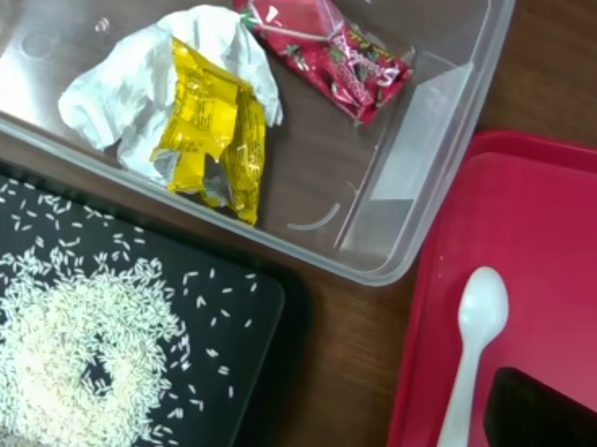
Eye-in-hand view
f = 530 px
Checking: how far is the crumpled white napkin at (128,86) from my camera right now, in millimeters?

About 307 millimeters

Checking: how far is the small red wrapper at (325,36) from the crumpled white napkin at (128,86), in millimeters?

About 126 millimeters

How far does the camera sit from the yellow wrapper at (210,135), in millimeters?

About 303 millimeters

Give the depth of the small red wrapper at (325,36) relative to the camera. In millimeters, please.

About 331 millimeters

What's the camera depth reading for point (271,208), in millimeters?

About 353 millimeters

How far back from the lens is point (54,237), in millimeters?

About 322 millimeters

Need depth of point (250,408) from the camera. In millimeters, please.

About 342 millimeters

